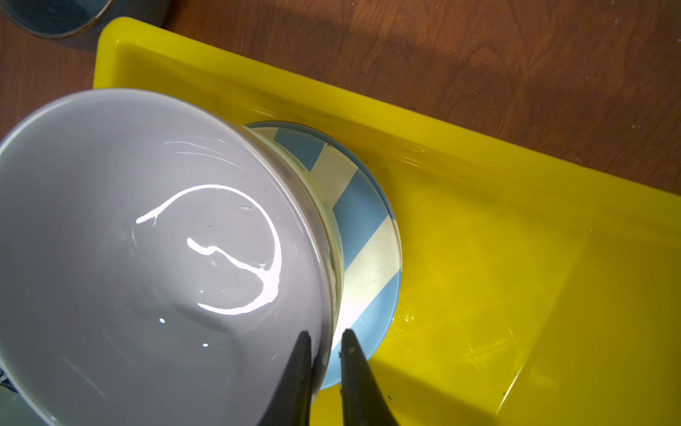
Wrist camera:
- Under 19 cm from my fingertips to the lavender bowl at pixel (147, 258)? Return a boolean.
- True
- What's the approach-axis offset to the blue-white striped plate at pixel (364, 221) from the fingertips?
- Around 9.0 cm forward.
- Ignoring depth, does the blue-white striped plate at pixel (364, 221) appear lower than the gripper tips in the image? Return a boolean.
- False.
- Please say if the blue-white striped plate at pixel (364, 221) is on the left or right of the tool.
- Right for the blue-white striped plate at pixel (364, 221).
